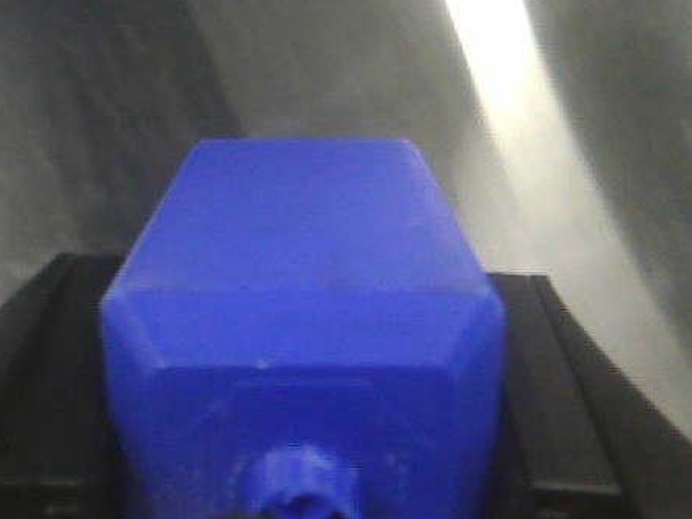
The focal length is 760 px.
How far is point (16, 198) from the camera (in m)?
0.23
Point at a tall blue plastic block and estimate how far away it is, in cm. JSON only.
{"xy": [305, 309], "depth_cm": 7.8}
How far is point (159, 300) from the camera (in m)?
0.08
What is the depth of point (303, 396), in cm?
7.3
